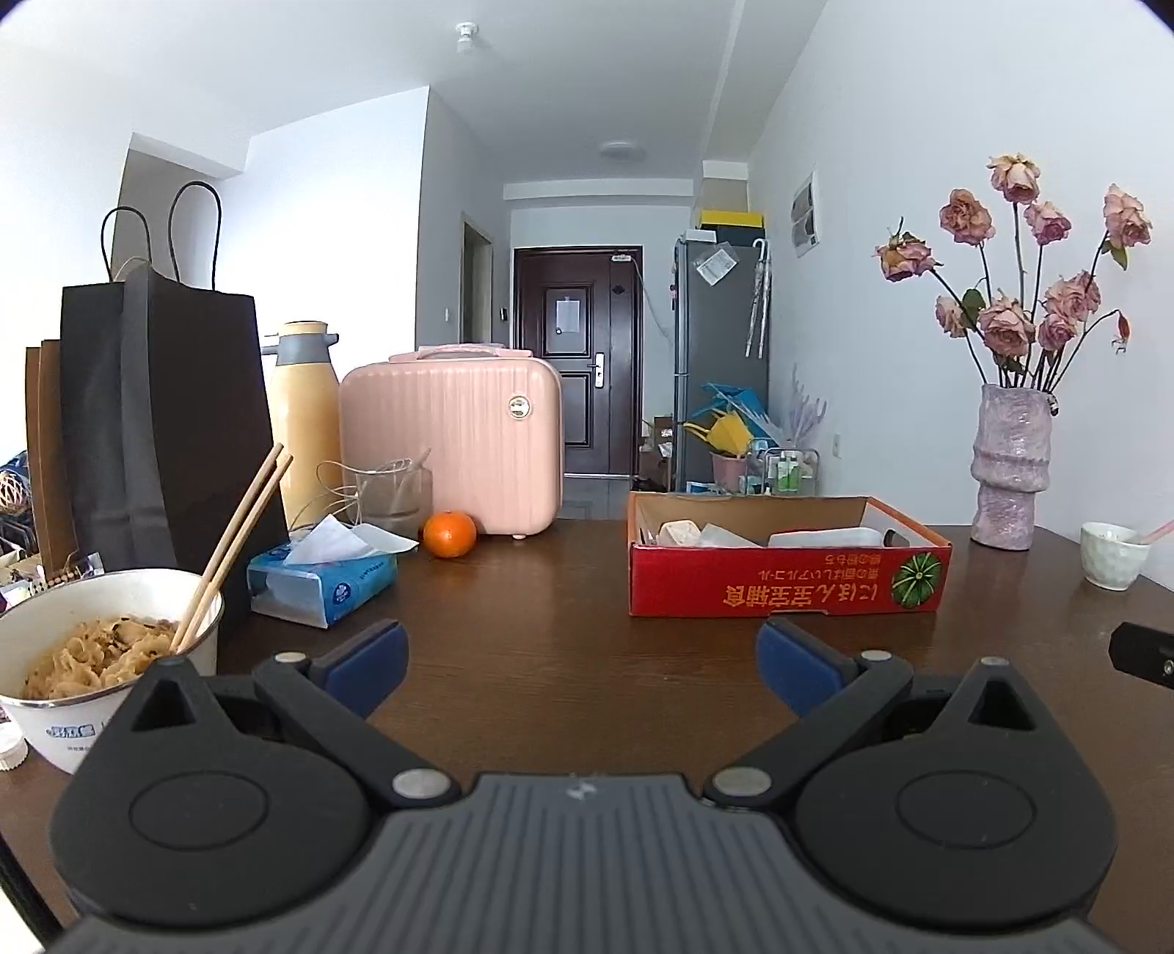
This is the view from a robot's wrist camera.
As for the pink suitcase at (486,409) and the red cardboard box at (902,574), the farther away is the pink suitcase.
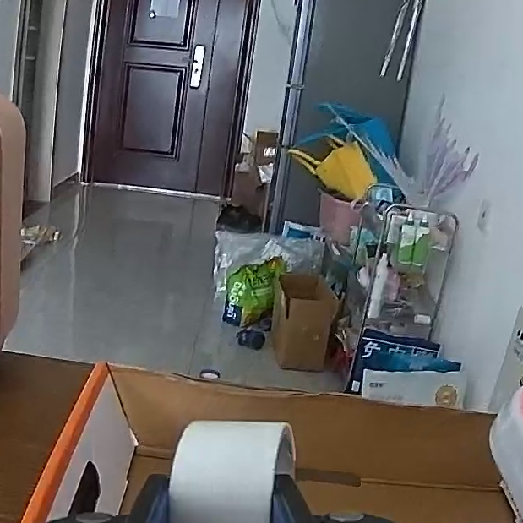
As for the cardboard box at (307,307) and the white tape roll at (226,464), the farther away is the cardboard box.
